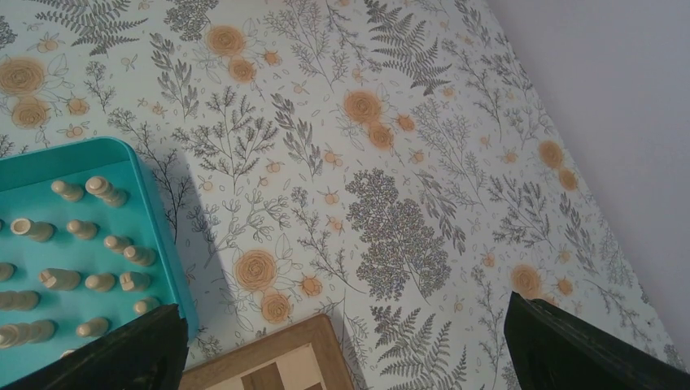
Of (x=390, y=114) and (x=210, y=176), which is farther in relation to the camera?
(x=390, y=114)

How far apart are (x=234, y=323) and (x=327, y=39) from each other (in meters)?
0.34

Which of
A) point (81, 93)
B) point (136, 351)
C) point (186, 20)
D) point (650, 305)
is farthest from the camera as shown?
point (650, 305)

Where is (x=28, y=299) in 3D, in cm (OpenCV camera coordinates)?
(-25.3, 8.1, 27.6)

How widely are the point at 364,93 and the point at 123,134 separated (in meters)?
0.26

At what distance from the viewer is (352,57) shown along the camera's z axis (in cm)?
42.8

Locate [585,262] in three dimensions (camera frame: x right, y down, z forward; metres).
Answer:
(0.297, 0.080, 0.431)

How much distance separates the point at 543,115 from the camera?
1.575ft

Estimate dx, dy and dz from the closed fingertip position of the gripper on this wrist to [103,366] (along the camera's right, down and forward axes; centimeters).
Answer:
(-4.8, -0.2, -3.0)

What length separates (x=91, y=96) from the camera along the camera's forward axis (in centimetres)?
34.0

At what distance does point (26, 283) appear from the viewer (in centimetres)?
28.6

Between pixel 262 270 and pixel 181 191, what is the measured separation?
11.0 centimetres

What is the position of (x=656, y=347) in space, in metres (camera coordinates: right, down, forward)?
(0.378, 0.182, 0.422)

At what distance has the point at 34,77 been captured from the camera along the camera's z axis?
332 mm

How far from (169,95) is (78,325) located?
22.8 centimetres

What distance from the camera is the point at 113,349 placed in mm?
68

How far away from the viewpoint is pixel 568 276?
41.9 centimetres

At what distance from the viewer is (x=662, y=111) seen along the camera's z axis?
374mm

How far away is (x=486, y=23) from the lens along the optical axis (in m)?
0.50

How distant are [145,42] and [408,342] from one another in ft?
1.37

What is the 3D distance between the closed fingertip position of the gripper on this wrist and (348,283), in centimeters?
26.3

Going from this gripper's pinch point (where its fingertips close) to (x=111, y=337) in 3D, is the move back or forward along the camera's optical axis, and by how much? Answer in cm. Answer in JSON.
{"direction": "back", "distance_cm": 2.4}

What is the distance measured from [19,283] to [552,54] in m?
0.63

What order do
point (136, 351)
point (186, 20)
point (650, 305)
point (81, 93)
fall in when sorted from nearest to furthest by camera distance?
point (136, 351), point (81, 93), point (186, 20), point (650, 305)

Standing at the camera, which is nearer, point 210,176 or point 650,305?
point 210,176

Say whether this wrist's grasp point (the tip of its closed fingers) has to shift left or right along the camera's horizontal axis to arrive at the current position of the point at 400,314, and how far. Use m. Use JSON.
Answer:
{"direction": "right", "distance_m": 0.054}

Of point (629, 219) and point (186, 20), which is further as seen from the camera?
point (629, 219)
